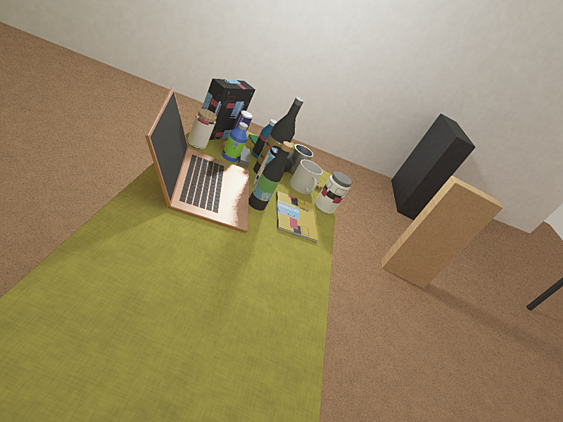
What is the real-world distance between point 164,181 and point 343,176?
0.63m

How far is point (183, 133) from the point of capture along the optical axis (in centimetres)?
120.5

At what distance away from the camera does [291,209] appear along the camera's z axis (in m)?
1.25

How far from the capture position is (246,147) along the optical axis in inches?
58.33

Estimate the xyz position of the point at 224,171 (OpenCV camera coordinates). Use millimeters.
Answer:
(-189, -129, 1244)

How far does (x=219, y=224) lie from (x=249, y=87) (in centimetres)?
59.6

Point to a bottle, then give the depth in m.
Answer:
(235, 143), 1.298 m

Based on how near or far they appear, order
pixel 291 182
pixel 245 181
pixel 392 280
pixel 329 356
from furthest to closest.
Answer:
pixel 392 280 → pixel 329 356 → pixel 291 182 → pixel 245 181

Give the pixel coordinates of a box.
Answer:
(226,104)

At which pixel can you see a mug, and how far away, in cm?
(305,177), 135.6 cm

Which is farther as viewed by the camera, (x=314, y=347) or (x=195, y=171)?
(x=195, y=171)

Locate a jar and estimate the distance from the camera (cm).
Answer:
(202, 129), 125.7 cm

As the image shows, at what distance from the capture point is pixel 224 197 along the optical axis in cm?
113.1

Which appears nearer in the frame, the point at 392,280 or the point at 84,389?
the point at 84,389

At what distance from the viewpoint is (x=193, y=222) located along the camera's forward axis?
1.00 metres

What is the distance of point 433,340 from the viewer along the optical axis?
245.2 cm

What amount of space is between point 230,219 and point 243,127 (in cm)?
37.5

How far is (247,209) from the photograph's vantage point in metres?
1.14

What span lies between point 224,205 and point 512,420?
2.25m

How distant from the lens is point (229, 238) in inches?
40.03

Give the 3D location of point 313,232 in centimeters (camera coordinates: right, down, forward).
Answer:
(10.2, 6.9, 120.5)
